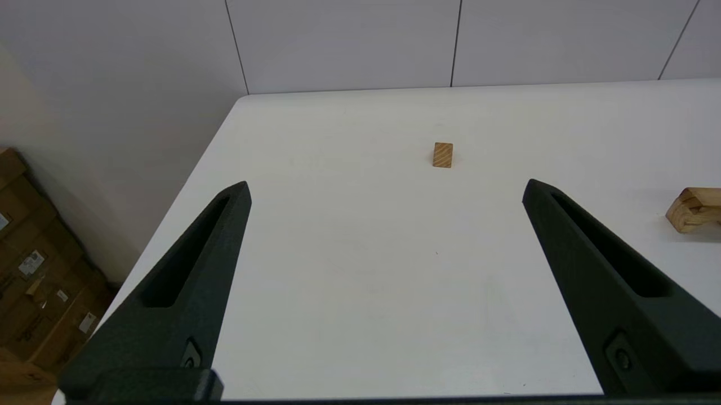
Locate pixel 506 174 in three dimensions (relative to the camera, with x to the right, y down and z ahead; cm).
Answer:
(18.9, -4.5, 48.8)

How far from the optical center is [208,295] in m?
0.081

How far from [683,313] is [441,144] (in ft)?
1.484

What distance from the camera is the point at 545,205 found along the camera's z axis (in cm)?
11.2

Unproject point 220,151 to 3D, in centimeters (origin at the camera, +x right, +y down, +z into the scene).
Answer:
(-22.2, -8.6, 55.5)

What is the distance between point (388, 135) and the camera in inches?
22.63

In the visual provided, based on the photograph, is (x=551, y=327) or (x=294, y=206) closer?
(x=551, y=327)

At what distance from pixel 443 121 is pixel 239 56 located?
15.57 inches

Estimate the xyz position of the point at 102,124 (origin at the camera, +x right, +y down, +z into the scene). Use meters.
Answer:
(-0.567, -0.180, 0.775)

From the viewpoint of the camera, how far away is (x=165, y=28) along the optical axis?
2.093ft

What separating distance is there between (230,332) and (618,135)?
0.600 m

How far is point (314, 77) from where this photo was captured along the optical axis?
698 mm

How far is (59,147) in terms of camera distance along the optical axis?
0.828 metres

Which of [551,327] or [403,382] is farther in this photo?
[551,327]

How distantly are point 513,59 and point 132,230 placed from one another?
1.043 m

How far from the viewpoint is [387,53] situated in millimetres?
665

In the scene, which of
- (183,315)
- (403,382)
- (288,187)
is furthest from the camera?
(288,187)

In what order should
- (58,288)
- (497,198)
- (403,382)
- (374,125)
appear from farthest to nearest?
(58,288) > (374,125) > (497,198) > (403,382)

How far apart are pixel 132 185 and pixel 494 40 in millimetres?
880

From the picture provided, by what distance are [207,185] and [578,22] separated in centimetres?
67.0

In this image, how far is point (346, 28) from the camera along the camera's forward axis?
0.636 m

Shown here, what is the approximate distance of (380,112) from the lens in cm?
63.4

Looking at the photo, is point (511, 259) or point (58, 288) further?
point (58, 288)
